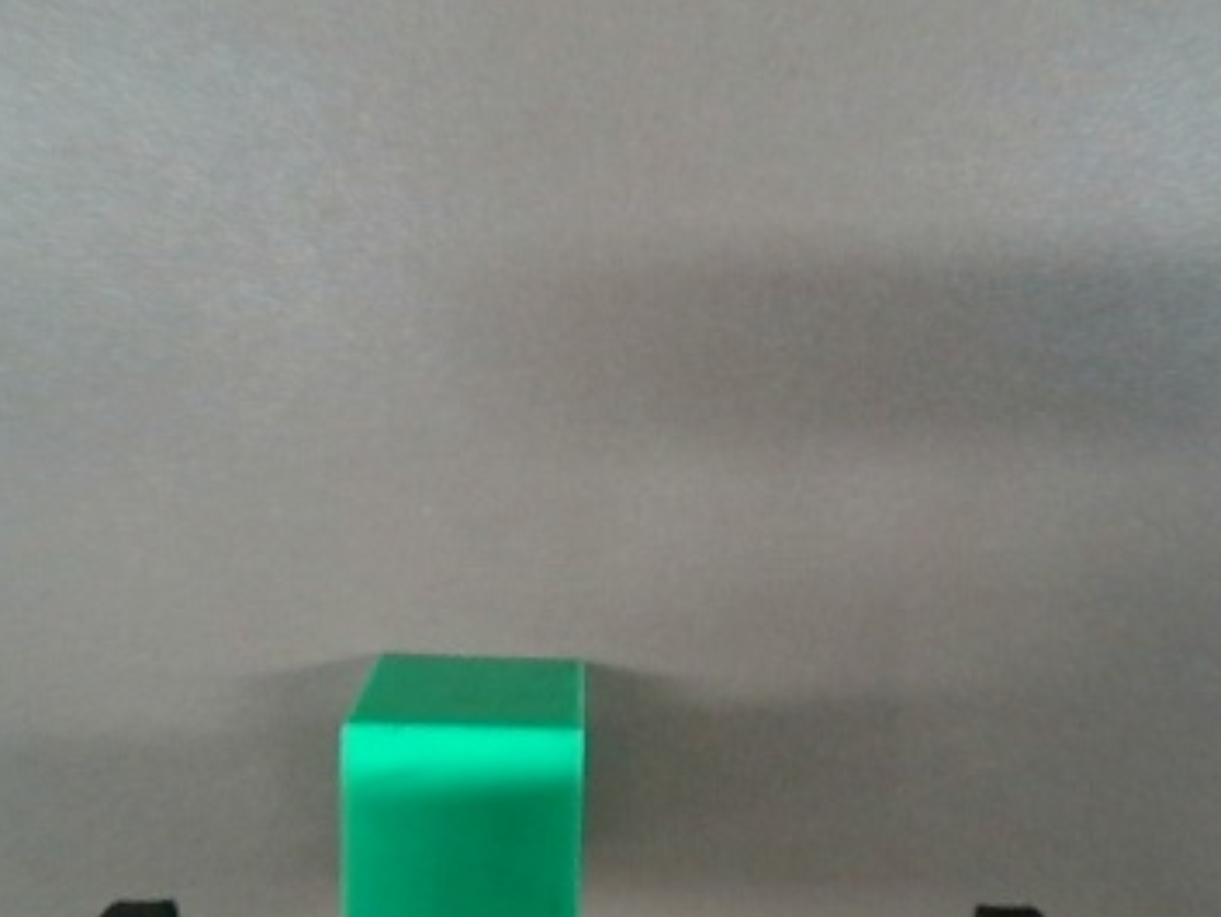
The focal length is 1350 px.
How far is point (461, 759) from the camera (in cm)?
18.6
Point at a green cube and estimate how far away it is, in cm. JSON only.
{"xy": [465, 801], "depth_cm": 18.7}
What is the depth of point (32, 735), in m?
0.227
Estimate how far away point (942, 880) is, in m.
0.237
